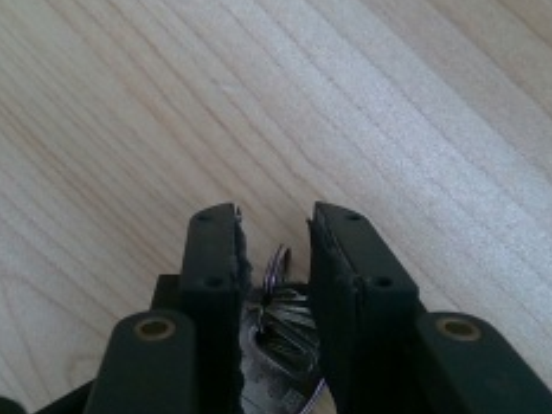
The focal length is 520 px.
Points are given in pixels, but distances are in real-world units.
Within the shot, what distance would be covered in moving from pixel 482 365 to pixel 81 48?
0.113 m

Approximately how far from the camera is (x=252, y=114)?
0.124 m

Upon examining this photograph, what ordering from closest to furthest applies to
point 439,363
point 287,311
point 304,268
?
point 439,363 < point 287,311 < point 304,268

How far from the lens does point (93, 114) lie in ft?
0.411

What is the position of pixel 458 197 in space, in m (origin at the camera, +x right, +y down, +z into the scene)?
(0.041, -0.002, 0.122)

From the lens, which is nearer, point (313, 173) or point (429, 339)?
point (429, 339)

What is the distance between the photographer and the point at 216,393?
7.7 centimetres

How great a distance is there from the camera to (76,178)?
125 mm

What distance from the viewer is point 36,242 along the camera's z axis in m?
0.124

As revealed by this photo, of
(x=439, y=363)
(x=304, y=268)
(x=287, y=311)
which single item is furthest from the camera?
(x=304, y=268)

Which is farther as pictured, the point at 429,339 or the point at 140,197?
the point at 140,197

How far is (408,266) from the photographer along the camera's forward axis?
4.79 inches

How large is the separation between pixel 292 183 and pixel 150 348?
66 mm

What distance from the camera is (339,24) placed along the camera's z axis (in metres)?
0.124

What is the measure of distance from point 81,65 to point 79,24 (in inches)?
0.40

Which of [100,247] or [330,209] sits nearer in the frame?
[330,209]

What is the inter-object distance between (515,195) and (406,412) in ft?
0.217

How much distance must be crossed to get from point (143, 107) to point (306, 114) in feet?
0.131

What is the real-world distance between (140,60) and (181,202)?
37 millimetres

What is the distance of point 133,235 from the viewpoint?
0.406 feet

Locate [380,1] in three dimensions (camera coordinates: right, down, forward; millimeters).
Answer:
(24, -48, 124)

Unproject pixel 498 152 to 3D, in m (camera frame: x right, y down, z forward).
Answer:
(0.050, -0.012, 0.122)

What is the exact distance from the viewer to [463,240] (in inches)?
4.78
